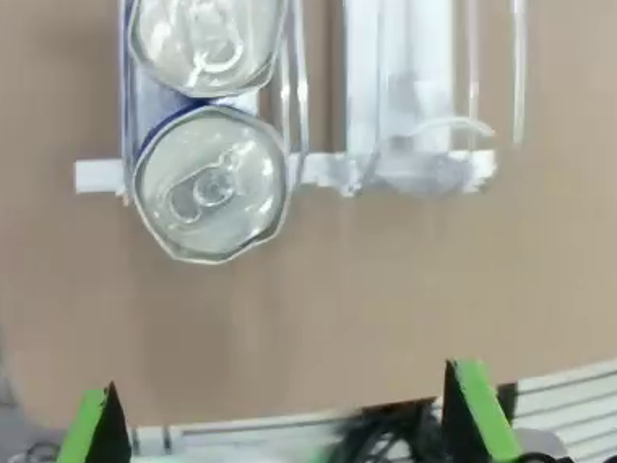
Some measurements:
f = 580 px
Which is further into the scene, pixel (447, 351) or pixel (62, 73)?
pixel (447, 351)
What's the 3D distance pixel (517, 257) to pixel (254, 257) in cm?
18.1 cm
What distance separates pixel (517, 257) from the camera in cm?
38.6 cm
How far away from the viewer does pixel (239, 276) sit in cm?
34.4 cm
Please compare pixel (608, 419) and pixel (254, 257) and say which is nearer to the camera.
pixel (254, 257)
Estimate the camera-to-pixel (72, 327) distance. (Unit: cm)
32.8 cm
